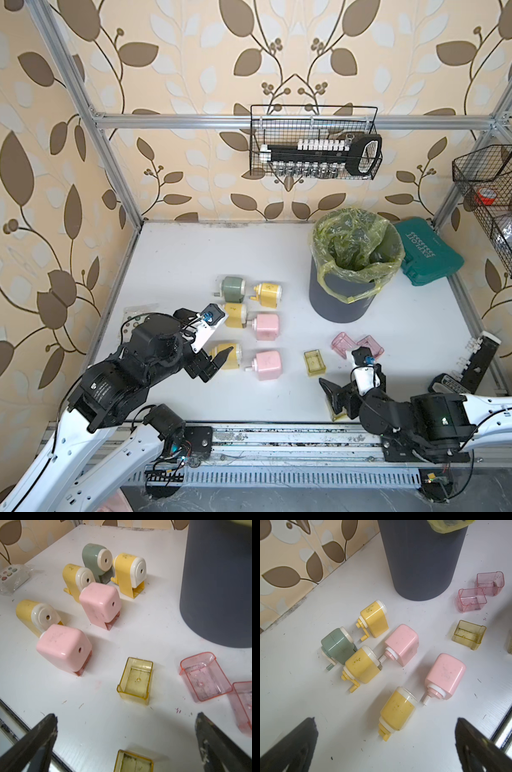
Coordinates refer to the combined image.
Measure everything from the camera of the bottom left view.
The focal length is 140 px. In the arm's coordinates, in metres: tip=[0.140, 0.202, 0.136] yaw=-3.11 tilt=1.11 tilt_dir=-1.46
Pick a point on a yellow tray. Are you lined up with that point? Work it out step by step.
Yellow tray: at (133, 762)
Going straight down, the gripper lands at: (142, 740)
Offset right in the image ≈ -0.014 m
Offset up in the image ≈ -0.023 m
Image right, in the arm's axes = (cos(yaw), sin(yaw)) = (cos(-3.11), sin(-3.11)) = (-1.000, -0.032)
Image up, in the arm's axes = (-sin(yaw), cos(yaw)) = (0.032, -1.000)
Move = offset right × image right + offset up × image up = -0.014 × (-1.000, -0.032) + (-0.023) × (0.032, -1.000) = (0.013, 0.023) m
New position = tip + move = (0.140, 0.202) + (0.013, 0.023) = (0.153, 0.225) m
Distance to move = √(0.013² + 0.023²) = 0.026 m
Lined up (within 0.02 m)? 0.026 ≥ 0.02, so no
